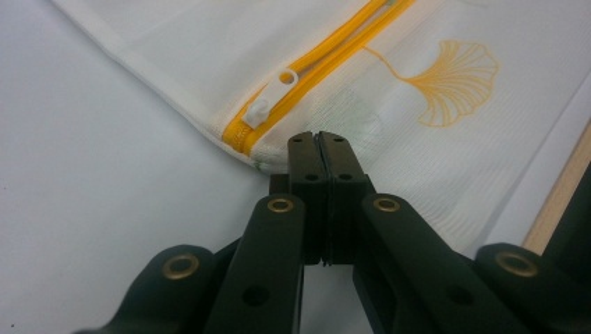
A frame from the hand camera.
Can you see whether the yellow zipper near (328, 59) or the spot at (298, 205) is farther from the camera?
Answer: yellow zipper near (328, 59)
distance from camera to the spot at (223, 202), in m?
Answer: 0.11
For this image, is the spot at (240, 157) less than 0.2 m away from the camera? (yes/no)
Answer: Yes.
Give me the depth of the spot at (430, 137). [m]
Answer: 0.13
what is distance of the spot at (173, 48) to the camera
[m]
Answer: 0.15
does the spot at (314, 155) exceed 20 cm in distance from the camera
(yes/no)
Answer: No.
